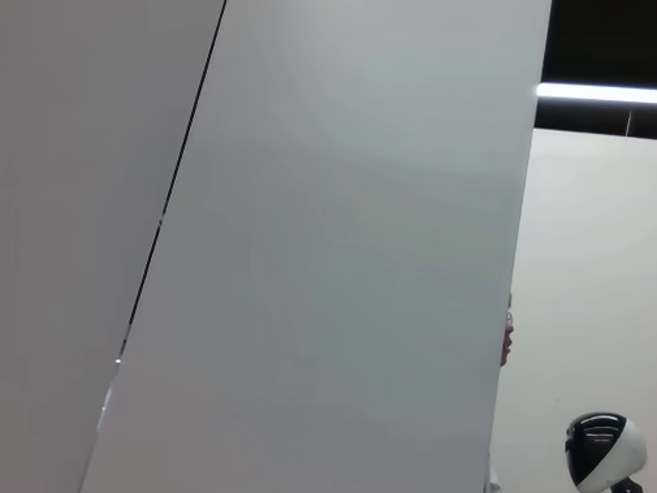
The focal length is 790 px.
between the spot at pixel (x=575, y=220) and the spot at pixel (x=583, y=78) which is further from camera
spot at pixel (x=583, y=78)
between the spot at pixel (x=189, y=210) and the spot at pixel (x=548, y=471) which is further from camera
spot at pixel (x=548, y=471)
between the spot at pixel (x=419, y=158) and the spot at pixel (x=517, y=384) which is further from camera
spot at pixel (x=517, y=384)
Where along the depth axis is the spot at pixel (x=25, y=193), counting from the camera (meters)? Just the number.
0.69
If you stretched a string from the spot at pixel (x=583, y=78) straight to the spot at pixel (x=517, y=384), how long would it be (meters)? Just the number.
1.92
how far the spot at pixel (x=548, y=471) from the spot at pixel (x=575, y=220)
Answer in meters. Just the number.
0.91
